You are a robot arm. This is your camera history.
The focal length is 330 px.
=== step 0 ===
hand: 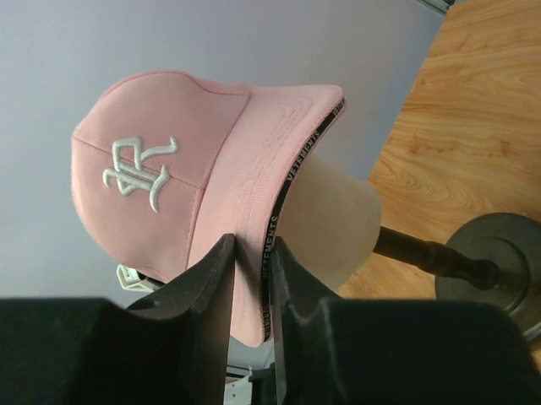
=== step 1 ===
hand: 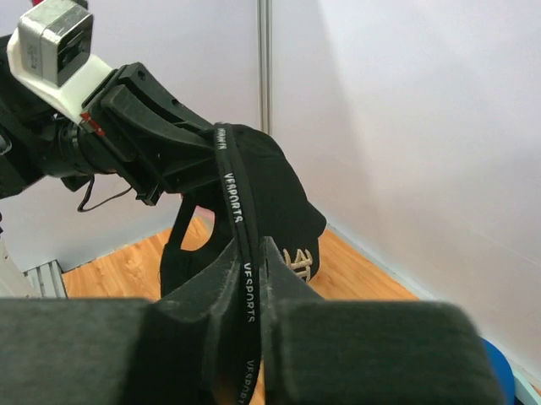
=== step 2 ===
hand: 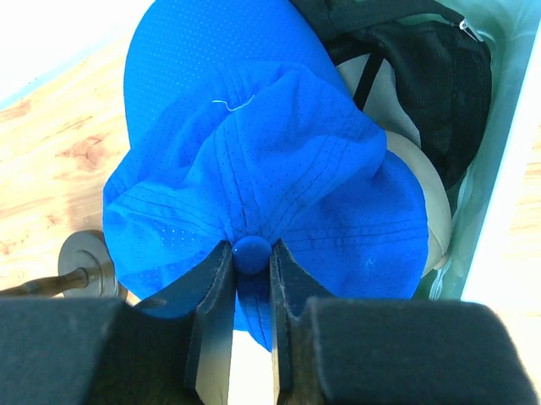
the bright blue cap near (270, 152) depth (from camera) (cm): 15
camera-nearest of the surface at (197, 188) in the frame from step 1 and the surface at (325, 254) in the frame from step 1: surface at (197, 188) in the frame from step 1
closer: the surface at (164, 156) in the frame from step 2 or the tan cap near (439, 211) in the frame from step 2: surface at (164, 156) in the frame from step 2
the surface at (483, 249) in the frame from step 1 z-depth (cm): 66
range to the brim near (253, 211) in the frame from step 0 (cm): 13
